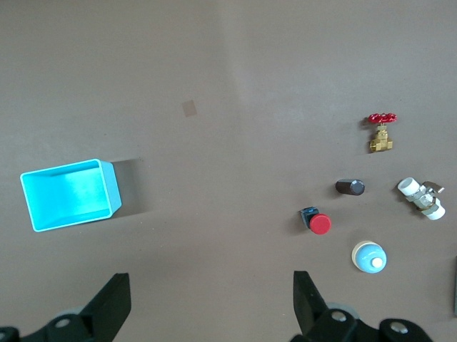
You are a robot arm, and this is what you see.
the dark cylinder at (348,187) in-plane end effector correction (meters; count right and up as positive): 0.23, 0.01
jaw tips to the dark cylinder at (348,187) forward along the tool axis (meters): 0.36
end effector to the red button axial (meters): 0.33
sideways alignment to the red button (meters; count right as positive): 0.17
